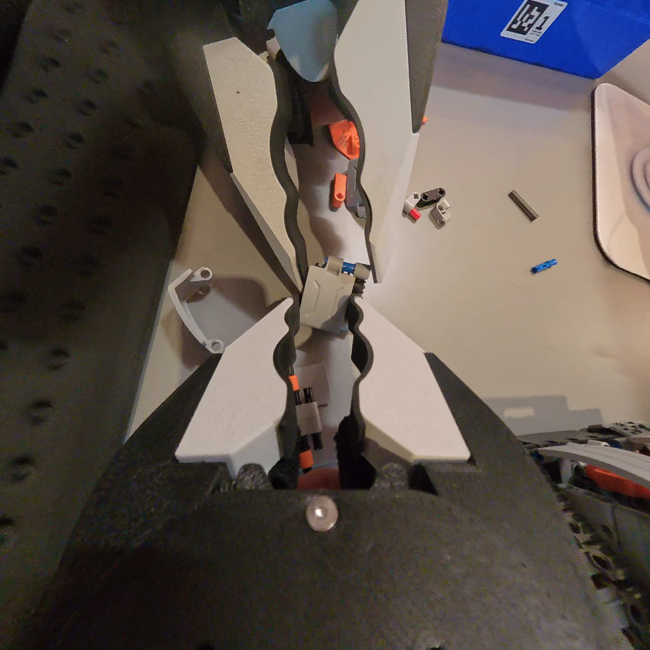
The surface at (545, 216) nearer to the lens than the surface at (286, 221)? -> no
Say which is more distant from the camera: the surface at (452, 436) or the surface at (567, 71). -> the surface at (567, 71)
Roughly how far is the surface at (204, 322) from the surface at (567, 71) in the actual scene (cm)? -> 44.3 centimeters
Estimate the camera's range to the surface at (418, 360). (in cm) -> 9.1 centimeters
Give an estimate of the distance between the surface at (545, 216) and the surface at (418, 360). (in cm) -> 24.6 centimeters
